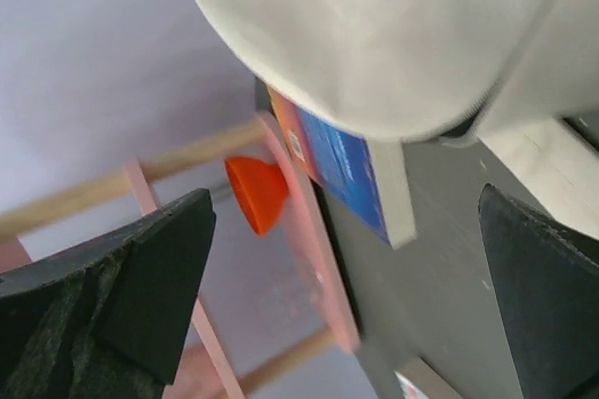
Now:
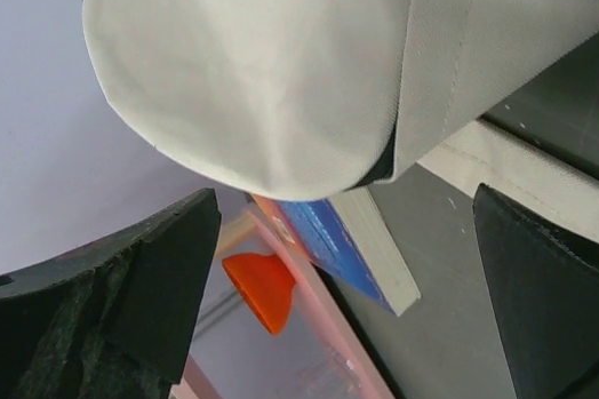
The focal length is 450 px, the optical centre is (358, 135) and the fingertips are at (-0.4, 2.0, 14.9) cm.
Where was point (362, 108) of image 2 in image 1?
[460, 76]
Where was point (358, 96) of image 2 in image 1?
[458, 64]
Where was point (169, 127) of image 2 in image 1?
[249, 33]
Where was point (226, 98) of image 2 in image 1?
[311, 22]
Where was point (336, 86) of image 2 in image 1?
[437, 47]
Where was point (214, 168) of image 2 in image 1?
[285, 83]
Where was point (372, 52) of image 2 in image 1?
[489, 30]
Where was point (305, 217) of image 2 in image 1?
[329, 143]
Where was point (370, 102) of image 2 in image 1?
[470, 73]
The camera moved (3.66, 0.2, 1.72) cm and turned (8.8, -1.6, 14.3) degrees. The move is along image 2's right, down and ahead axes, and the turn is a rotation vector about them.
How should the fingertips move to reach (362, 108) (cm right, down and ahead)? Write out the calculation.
Same point in image 1: (460, 76)
Lens distortion: small
Corrected for the turn = (460, 76) rotated by (-8.8, 1.6, -14.3) degrees = (463, 120)
Disparity in x = 463 − 362 = 101 px
Pixels from centre = 463 − 358 = 105 px
Depth = (focal length × move right − pixels from centre × move ahead) / disparity = (450 × 3.66 − 105 × 1.72) / 101 = (1647 − 180.6) / 101 = 1466.4 / 101 = 14.5 cm
Right of the camera = (x − centre x) × depth / focal length = (362 − 358) × 14.5 / 450 = 0.1 cm
Down from the camera = (y − centre y) × depth / focal length = (108 − 135) × 14.5 / 450 = -0.9 cm
From the fingertips = (right, down, depth) − fingertips = (0.1, -0.9, 14.5) − (-0.4, 2.0, 14.9) = (0.5, -2.9, -0.4) cm
Would closing now pinch that exact spot? no
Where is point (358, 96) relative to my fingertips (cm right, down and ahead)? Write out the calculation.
Same point in image 1: (458, 64)
Lens distortion: small
Corrected for the turn = (458, 64) rotated by (-8.8, 1.6, -14.3) degrees = (457, 109)
Disparity in x = 457 − 358 = 99 px
Pixels from centre = 457 − 358 = 99 px
Depth = (focal length × move right − pixels from centre × move ahead) / disparity = (450 × 3.66 − 99 × 1.72) / 99 = (1647 − 170.28) / 99 = 1476.72 / 99 = 14.9 cm
Right of the camera = (x − centre x) × depth / focal length = (358 − 358) × 14.9 / 450 = 0.0 cm
Down from the camera = (y − centre y) × depth / focal length = (96 − 135) × 14.9 / 450 = -1.3 cm
From the fingertips = (right, down, depth) − fingertips = (0.0, -1.3, 14.9) − (-0.4, 2.0, 14.9) = (0.4, -3.3, 0.0) cm
Would closing now pinch that exact spot? no
